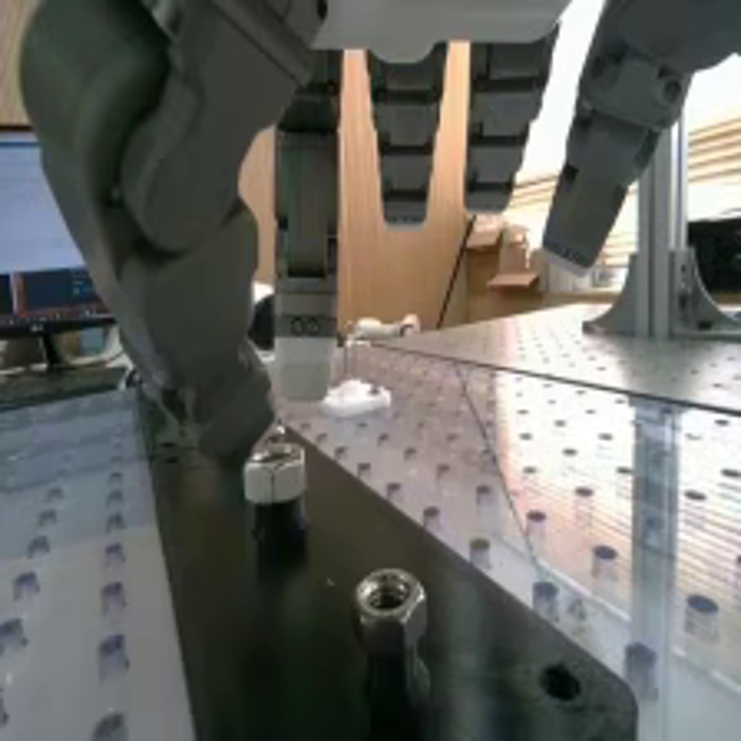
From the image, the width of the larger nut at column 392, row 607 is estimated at 0.5 in.
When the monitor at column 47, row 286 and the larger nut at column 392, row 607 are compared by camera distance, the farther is the monitor.
